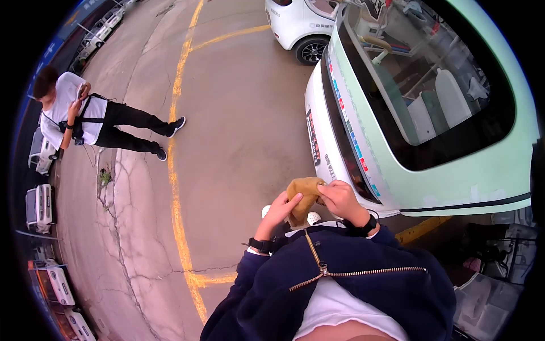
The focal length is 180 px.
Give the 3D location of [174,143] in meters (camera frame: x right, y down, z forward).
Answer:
(-1.061, -0.402, 1.531)

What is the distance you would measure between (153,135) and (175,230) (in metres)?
1.120

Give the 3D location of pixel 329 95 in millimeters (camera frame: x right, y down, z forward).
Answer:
(224, -383, 678)

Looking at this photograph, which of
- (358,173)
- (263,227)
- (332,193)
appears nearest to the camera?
(332,193)

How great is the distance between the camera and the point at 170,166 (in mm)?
1519

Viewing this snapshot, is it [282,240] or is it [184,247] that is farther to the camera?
[184,247]

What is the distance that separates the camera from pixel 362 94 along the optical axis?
1.422 ft

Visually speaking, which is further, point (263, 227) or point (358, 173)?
point (358, 173)

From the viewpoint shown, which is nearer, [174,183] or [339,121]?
[339,121]

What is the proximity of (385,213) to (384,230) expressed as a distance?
53.0 cm

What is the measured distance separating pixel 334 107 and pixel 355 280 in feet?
2.163

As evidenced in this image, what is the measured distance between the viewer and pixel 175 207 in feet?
4.769

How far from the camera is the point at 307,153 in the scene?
5.157ft

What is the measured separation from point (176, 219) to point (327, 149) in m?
1.469

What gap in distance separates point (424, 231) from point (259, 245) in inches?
70.71

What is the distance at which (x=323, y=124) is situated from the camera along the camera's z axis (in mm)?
767

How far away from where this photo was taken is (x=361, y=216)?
1.268 ft

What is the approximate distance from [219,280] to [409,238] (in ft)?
6.058

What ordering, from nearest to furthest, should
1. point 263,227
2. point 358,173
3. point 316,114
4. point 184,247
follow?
point 263,227 → point 358,173 → point 316,114 → point 184,247

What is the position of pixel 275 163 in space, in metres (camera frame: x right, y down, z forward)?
(-0.020, -0.163, 1.431)

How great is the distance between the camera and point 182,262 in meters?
1.390

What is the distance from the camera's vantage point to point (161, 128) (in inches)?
53.53

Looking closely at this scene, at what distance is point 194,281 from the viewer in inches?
53.34
